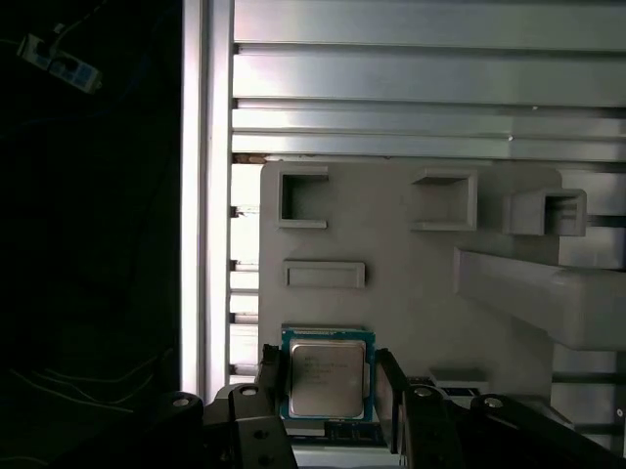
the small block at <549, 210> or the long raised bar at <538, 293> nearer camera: The long raised bar
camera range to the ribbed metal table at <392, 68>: 28.0 cm
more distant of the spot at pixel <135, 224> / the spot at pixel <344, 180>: The spot at pixel <135, 224>
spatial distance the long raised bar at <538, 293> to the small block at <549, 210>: 12.4 cm
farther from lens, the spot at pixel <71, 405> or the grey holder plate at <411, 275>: The spot at pixel <71, 405>
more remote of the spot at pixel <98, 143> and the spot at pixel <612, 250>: The spot at pixel <98, 143>
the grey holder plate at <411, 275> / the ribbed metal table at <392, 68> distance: 15.0 cm
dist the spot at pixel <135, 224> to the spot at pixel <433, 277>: 103.3 cm
